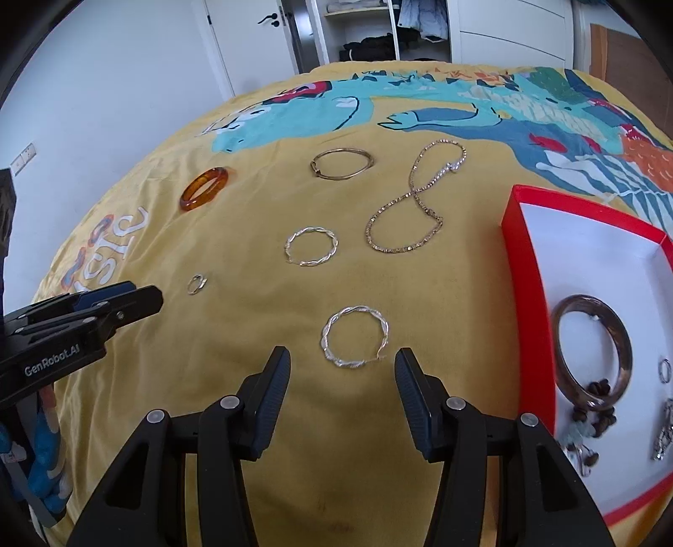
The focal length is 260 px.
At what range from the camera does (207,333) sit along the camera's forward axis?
15.9cm

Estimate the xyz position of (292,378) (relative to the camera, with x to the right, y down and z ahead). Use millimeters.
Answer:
(-27, 50, 134)

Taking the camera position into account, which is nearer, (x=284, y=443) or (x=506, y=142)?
(x=284, y=443)

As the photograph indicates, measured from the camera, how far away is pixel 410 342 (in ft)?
0.438

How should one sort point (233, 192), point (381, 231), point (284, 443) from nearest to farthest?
point (284, 443) → point (381, 231) → point (233, 192)

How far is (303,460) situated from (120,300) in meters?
0.135

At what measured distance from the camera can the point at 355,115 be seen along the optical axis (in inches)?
13.58

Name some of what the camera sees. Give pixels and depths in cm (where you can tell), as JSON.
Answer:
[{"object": "amber bangle", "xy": [204, 188]}, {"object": "dark bangle", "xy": [589, 349]}, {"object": "wardrobe", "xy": [378, 30]}, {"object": "red box", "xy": [530, 269], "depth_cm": 11.1}, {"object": "gold chain", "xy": [414, 202]}, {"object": "thin gold bangle", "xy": [342, 163]}]

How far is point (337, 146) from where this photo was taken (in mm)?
284

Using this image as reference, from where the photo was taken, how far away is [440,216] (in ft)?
0.600

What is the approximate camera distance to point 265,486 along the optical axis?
0.099 meters

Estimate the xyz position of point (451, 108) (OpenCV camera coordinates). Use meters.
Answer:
(0.177, -0.288, 0.319)

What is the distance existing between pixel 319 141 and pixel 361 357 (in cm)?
27.7

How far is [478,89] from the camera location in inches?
15.82

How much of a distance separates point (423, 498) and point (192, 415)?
4.06 inches

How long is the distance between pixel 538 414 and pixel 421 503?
6.5 cm

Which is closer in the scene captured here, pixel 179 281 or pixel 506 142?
pixel 179 281

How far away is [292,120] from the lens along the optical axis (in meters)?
0.380
